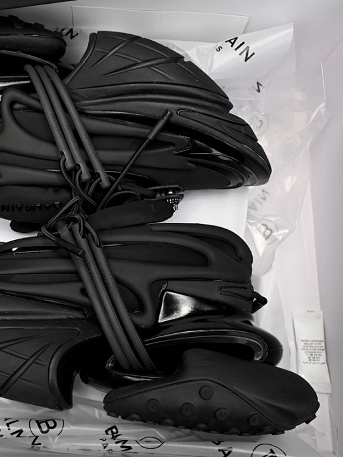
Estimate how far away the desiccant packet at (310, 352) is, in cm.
41.4
